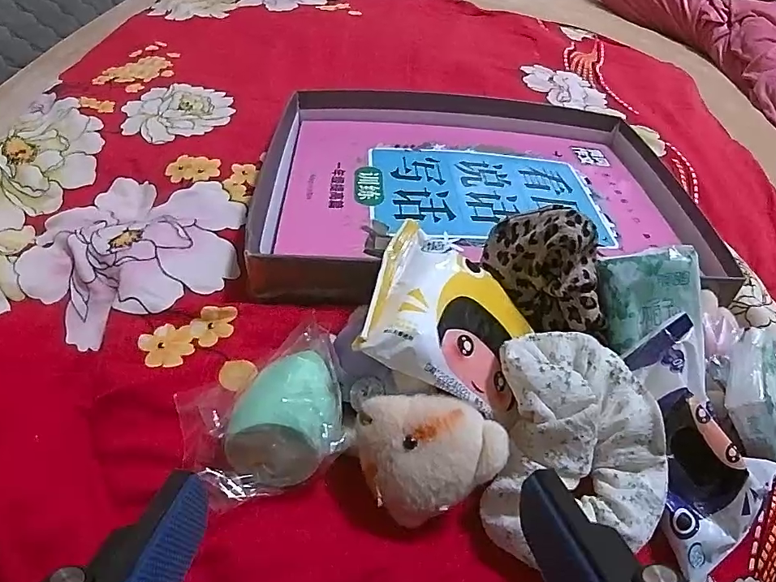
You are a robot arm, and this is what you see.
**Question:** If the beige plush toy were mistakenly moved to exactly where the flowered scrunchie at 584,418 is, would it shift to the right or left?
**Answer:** right

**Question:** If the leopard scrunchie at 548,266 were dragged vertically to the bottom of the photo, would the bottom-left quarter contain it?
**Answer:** no

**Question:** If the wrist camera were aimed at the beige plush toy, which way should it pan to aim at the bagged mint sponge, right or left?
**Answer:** left

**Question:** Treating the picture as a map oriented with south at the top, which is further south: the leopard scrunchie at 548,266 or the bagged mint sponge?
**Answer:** the leopard scrunchie

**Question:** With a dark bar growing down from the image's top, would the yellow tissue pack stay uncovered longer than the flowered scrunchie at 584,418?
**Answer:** no

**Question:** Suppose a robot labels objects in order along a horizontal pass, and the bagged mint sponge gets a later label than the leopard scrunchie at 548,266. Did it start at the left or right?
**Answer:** right

